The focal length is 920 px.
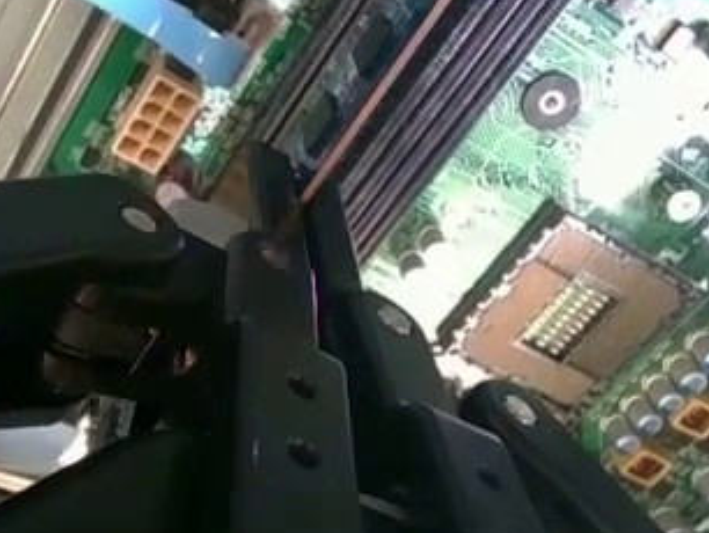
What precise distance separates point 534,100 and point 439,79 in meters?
0.023

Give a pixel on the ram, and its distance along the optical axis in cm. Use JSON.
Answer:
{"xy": [411, 45], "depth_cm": 17.0}

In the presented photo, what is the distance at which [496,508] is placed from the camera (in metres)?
0.090

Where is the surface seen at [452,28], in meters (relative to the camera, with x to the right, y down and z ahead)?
(0.018, -0.044, 0.170)

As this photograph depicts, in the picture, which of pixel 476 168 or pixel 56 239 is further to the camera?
pixel 476 168

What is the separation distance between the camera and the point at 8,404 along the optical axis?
4.03 inches

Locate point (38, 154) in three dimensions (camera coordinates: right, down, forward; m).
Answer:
(-0.066, -0.023, 0.185)

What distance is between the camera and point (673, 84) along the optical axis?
7.43 inches

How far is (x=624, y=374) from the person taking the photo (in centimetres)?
22.7

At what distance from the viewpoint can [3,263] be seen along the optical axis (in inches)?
3.47

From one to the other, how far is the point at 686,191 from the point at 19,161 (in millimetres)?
142

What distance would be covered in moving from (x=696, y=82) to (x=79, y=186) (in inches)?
5.17

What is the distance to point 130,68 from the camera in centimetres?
17.1

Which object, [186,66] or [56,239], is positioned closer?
[56,239]

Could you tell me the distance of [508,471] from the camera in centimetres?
9.8

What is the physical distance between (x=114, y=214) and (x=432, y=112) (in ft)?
0.281

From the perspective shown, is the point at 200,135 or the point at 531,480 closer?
the point at 531,480

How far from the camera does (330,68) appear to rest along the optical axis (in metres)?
0.170
